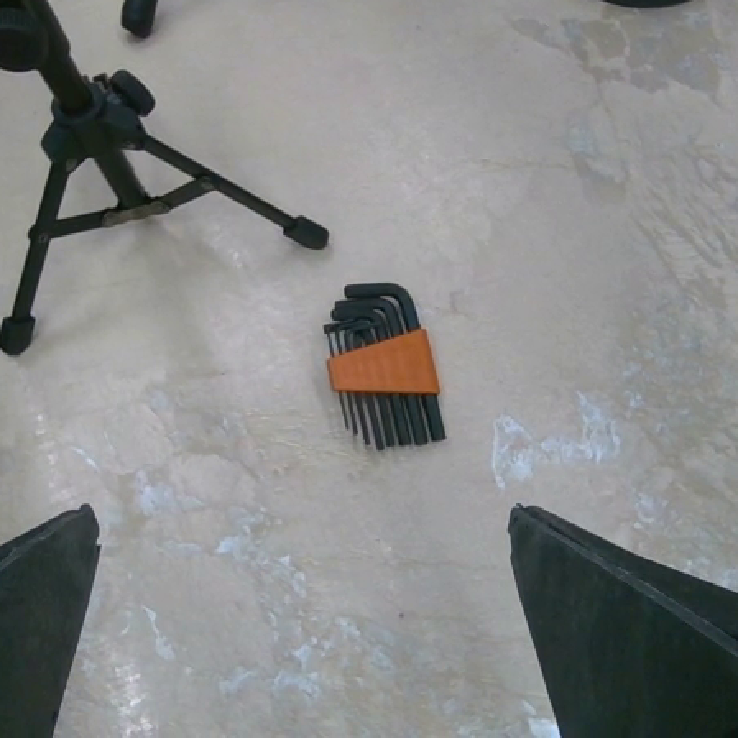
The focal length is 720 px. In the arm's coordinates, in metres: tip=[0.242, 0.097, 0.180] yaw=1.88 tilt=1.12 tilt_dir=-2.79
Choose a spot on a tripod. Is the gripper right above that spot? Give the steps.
Tripod: at (99, 106)
Spot straight below the gripper: (346, 586)
Offset right in the picture ~ -0.091 m
Offset up in the picture ~ 0.184 m
Picture right, in the arm's axes = (cos(yaw), sin(yaw)) = (cos(1.88), sin(1.88)) = (-0.304, 0.953)
Picture up, in the arm's axes = (-sin(yaw), cos(yaw)) = (-0.953, -0.304)
Move = offset right * picture right + offset up * picture up = -0.091 * (-0.304, 0.953) + 0.184 * (-0.953, -0.304) = (-0.148, -0.143) m
Target = tip + move = (0.242, 0.097) + (-0.148, -0.143) = (0.094, -0.046) m
Distance to move = sqrt((-0.148)**2 + (-0.143)**2) = 0.206 m
Lined up (within 0.02 m)? 0.206 >= 0.02, so no
